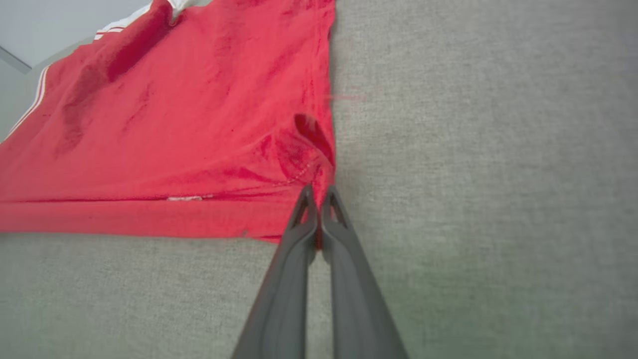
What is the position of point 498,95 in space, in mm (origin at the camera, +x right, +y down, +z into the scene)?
(103, -46, 135)

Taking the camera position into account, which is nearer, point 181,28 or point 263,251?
point 263,251

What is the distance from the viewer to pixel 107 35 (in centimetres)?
28.3

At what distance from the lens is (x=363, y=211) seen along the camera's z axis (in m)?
0.128

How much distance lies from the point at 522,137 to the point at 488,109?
2.3cm

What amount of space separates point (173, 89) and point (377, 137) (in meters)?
0.188

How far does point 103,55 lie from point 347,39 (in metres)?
0.261

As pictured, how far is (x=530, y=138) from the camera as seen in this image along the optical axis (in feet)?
0.401

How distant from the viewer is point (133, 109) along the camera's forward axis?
21.9cm

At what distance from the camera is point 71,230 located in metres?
0.179

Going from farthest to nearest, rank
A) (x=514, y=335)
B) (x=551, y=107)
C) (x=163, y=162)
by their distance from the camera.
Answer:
(x=163, y=162)
(x=551, y=107)
(x=514, y=335)

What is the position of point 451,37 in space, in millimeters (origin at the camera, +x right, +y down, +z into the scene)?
(90, -94, 161)

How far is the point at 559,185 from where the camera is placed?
11.1 cm

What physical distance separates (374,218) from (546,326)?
83 millimetres

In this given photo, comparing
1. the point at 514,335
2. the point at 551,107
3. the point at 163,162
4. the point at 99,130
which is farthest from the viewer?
the point at 99,130

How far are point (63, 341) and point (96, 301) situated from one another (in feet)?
0.127

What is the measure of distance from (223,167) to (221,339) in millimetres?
96

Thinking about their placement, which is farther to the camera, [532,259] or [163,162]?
[163,162]

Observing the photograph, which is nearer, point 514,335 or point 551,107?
point 514,335

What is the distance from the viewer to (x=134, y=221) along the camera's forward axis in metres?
0.164

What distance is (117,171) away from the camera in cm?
18.9

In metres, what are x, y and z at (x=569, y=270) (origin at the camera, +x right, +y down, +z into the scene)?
(0.109, 0.041, 0.098)

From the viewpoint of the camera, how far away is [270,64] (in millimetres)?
186
